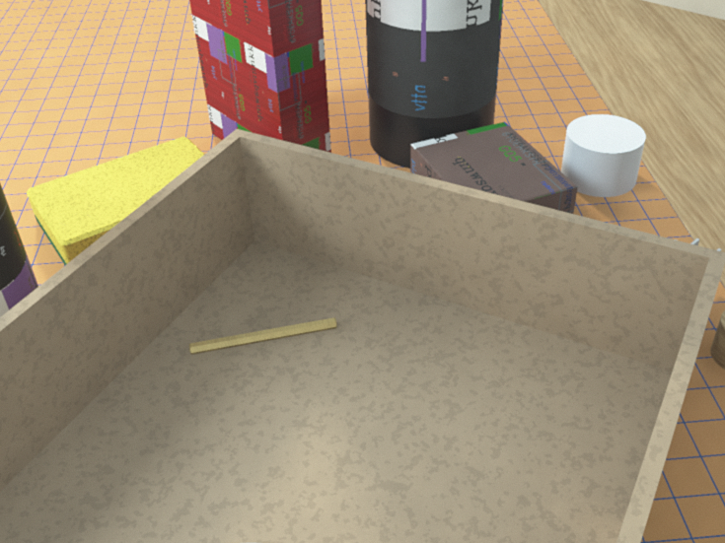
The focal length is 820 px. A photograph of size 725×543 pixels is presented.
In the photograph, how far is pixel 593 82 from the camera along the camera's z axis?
2458 millimetres

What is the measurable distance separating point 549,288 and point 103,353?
22.1 cm

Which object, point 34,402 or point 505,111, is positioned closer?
point 34,402

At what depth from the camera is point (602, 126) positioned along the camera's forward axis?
0.530 meters

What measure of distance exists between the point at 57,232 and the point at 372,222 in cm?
18.4

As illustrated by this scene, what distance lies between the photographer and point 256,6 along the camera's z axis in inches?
18.88

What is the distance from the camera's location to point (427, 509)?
347 mm

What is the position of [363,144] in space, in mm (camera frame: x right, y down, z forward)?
(1, -91, 586)

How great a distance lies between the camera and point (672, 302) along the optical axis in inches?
14.93

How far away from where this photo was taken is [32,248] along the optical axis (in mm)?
503

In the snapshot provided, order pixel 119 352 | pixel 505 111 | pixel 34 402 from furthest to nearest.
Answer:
pixel 505 111 > pixel 119 352 > pixel 34 402

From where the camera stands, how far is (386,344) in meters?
0.424

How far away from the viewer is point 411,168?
0.538m

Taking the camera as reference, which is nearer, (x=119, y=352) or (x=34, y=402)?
(x=34, y=402)

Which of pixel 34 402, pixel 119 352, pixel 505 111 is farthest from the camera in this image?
pixel 505 111

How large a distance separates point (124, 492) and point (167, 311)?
0.108 meters

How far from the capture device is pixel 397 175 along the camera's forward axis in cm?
41.5

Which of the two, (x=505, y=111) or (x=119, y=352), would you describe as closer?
(x=119, y=352)

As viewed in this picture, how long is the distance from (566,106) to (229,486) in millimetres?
399

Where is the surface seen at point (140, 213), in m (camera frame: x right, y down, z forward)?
(-0.107, -0.028, 0.397)

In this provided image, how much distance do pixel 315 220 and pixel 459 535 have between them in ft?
0.644

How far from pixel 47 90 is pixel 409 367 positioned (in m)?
0.427

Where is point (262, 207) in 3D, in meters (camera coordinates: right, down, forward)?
(-0.058, -0.037, 0.475)
